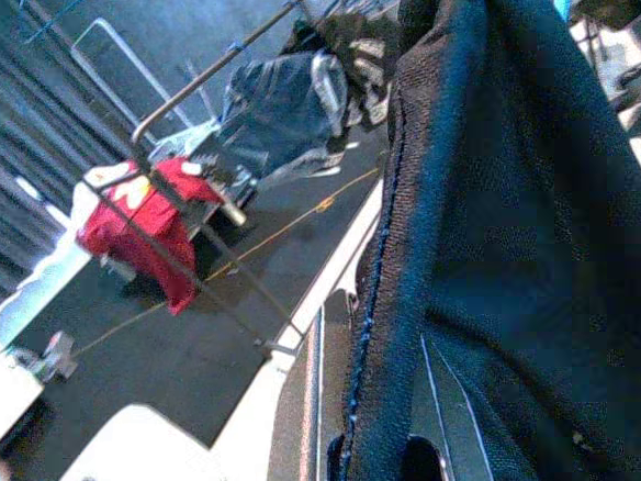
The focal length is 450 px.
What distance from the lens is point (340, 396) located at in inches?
2.65

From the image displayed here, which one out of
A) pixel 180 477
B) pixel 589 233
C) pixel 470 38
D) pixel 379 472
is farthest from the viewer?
pixel 180 477

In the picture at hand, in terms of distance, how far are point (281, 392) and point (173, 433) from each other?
1.090 meters

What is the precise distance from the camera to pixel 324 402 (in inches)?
2.61

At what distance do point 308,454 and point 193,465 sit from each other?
998 mm

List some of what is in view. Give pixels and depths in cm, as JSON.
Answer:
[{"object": "dark garment", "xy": [524, 255], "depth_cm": 10.8}]

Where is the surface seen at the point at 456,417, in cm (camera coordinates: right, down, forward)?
(2.0, 2.6, 6.4)

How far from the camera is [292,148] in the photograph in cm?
115.4

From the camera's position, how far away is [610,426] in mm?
119

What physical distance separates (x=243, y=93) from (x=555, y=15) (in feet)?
3.497

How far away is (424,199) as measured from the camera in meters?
0.069

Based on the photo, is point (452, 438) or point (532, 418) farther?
point (532, 418)

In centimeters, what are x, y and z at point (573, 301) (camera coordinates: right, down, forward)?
(6.5, 1.6, 11.3)

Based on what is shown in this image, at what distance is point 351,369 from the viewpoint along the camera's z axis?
0.066 meters

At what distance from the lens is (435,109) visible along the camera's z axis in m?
0.076

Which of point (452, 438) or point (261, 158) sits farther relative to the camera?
point (261, 158)

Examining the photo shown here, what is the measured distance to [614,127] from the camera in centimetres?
10.9

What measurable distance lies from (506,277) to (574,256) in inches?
0.77
